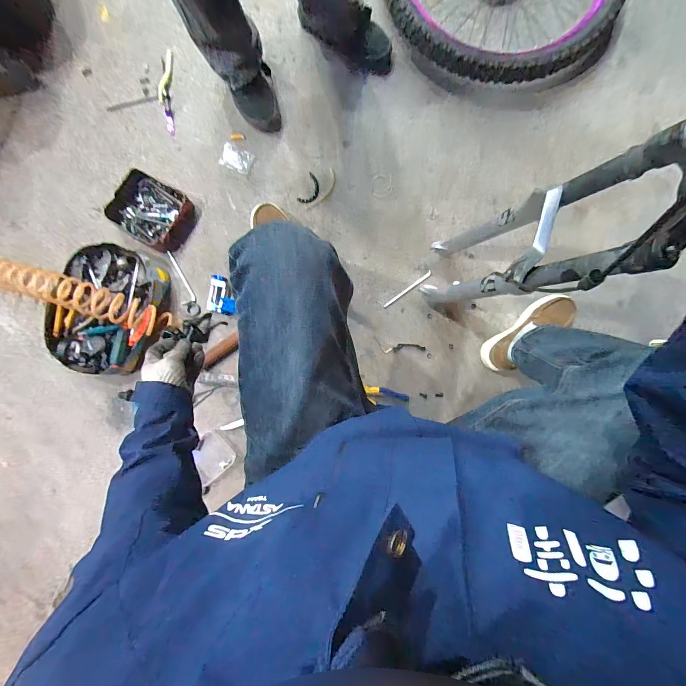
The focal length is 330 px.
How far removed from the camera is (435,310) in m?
0.893

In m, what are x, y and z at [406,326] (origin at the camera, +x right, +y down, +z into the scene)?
(0.171, -0.043, 0.883)

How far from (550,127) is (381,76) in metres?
0.471

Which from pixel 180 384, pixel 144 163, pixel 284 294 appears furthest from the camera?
pixel 144 163

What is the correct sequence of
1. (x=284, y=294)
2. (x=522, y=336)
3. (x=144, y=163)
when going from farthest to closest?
1. (x=144, y=163)
2. (x=522, y=336)
3. (x=284, y=294)

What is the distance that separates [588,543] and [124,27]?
4.176 ft

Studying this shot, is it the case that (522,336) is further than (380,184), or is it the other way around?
(380,184)

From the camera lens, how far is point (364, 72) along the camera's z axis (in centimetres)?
86.5

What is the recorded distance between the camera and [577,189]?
47.5 centimetres

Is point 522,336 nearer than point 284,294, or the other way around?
point 284,294

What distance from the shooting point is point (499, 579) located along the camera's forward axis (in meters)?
0.193

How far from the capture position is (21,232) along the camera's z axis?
0.800 metres

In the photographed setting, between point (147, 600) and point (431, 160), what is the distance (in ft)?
3.275

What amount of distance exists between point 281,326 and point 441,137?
0.808m

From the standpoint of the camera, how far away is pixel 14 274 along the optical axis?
77.3 cm

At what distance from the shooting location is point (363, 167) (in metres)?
0.868

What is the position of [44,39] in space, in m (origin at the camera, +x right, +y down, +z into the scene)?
(-0.696, -0.709, 0.770)

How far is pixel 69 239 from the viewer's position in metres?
0.819

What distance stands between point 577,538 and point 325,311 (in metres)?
0.286

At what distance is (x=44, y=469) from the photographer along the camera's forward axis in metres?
0.830

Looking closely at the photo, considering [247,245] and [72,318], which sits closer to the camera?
[247,245]

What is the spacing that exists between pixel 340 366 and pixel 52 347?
0.767 meters

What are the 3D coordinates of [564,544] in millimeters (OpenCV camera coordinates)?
(138, 126, 206)
